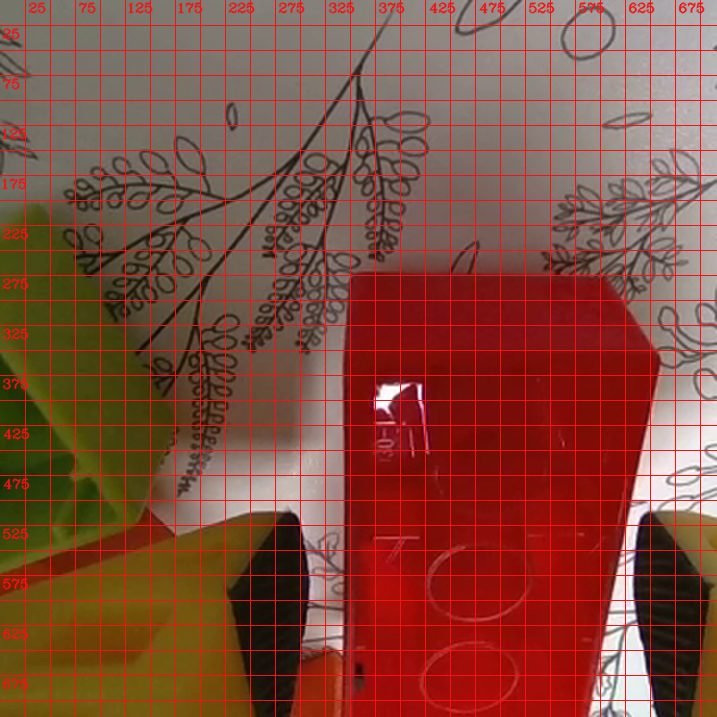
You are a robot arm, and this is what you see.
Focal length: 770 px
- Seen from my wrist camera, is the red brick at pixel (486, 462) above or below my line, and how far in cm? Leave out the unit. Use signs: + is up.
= 2.0
